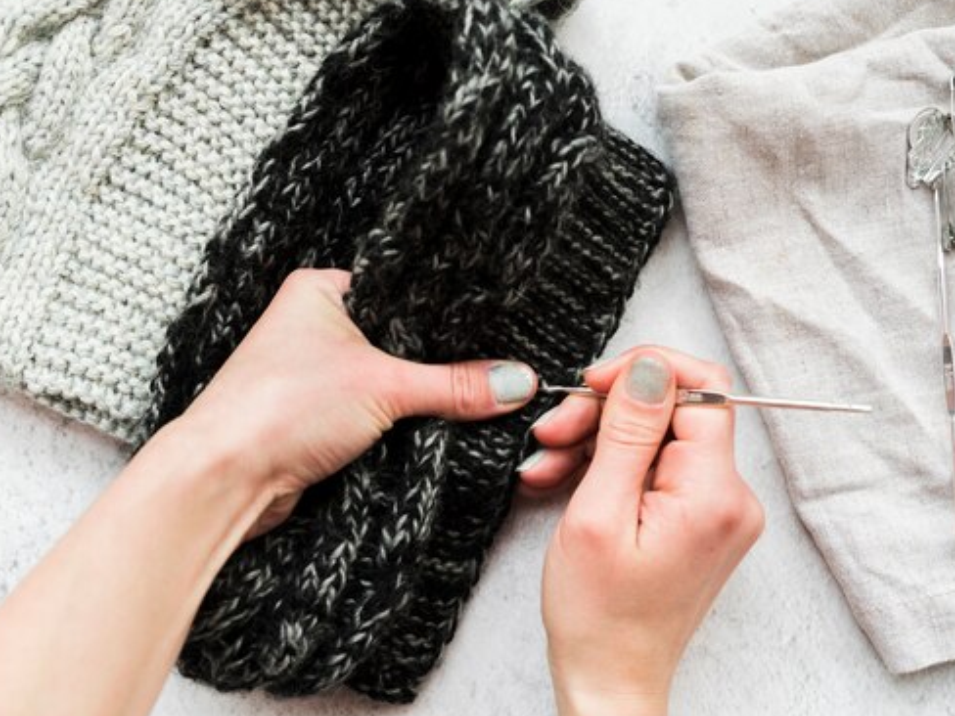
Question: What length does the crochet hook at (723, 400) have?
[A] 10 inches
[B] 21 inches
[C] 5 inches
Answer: [C]

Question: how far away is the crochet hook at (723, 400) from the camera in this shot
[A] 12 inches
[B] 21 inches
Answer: [B]

